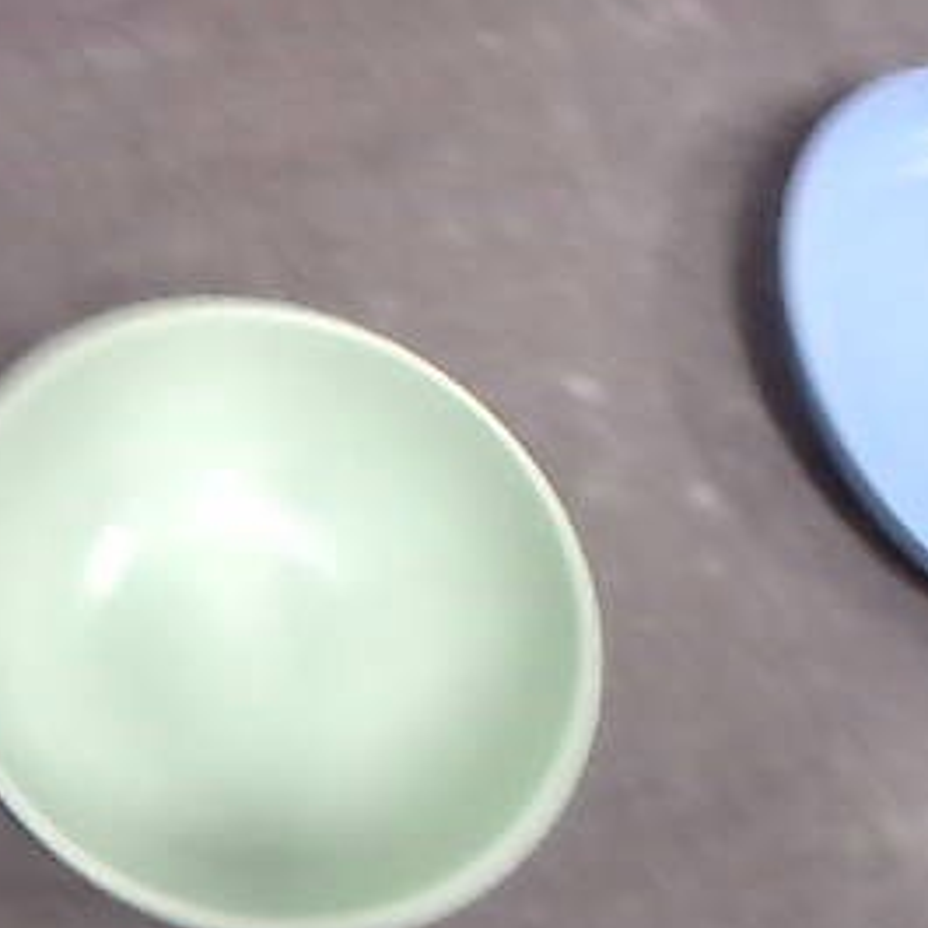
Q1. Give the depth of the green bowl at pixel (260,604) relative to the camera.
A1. 36.9 centimeters

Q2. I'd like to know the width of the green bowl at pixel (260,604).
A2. 14.0 centimeters

